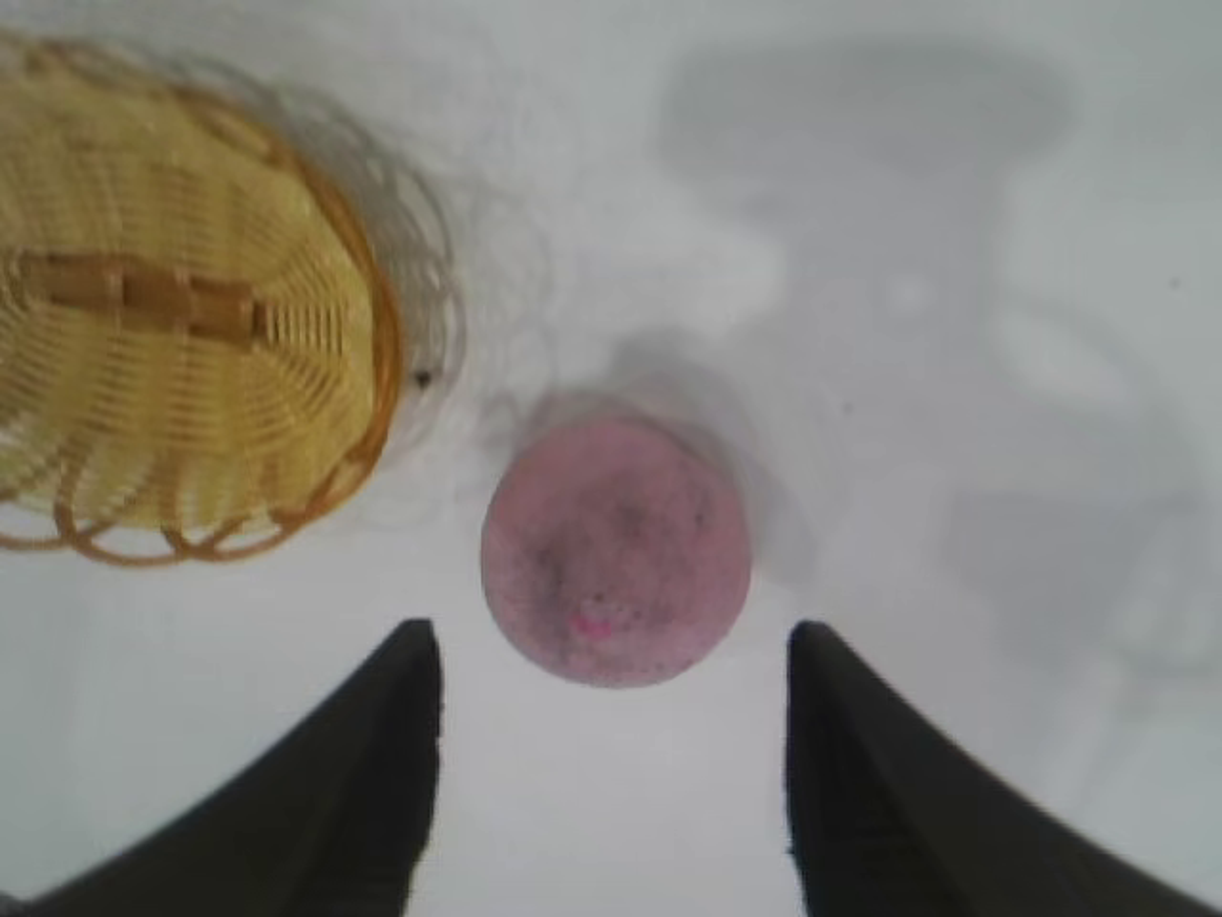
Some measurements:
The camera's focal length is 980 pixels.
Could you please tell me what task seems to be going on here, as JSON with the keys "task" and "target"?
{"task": "reaching to grasp an object", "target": "pink round object"}
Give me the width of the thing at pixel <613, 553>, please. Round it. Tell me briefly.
Maybe 6 cm.
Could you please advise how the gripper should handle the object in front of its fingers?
Grip gently from both sides.
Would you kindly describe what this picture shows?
Two dark gripper fingers point towards a pink round object with dark specks on a white surface, with a yellow-brown woven basket partly in view at the left.
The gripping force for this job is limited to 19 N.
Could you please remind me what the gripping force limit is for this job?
The gripping force limit is 19 N.
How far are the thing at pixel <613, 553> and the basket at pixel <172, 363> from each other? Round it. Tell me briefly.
roughly 13 cm
